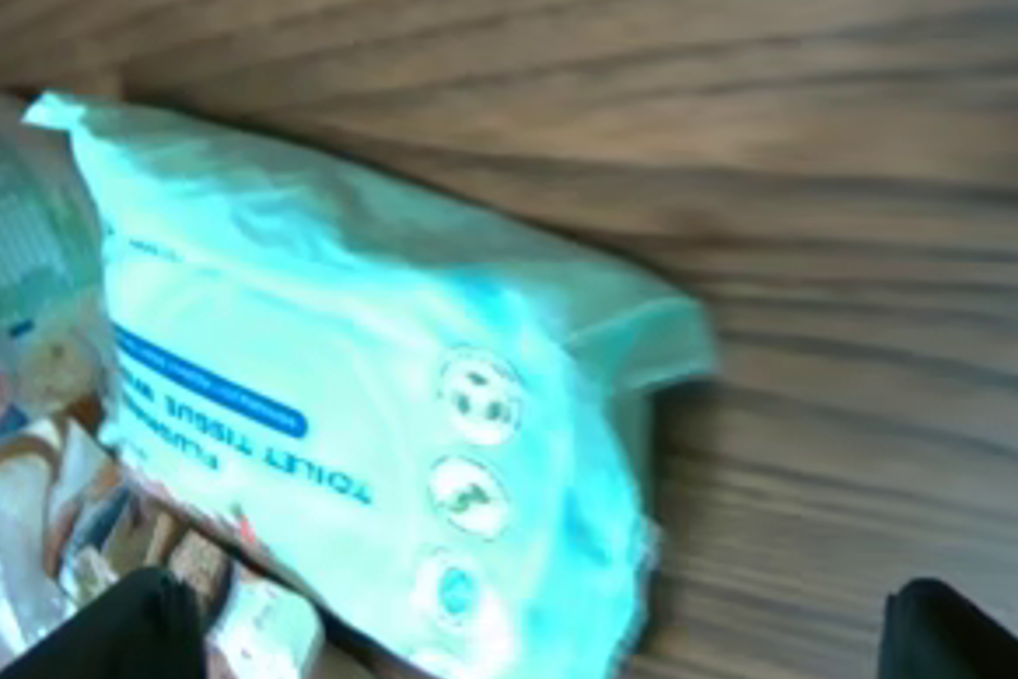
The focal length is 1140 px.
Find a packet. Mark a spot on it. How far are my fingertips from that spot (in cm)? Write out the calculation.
Where the fingertips would meet: at (564, 632), depth ≈ 9.5 cm
Packet: at (393, 362), depth ≈ 15.5 cm
Forward = object depth − fingertip depth = 15.5 − 9.5 = 6.0 cm
Right of the fingertips ≈ -2.3 cm
Down from the fingertips ≈ -1.5 cm
Straight-line distance = √(forward² + right² + down²) = √(6.0² + (-2.3)² + (-1.5)²) = 6.6 cm
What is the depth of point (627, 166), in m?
0.15
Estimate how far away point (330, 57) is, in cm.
17.6
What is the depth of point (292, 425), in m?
0.17
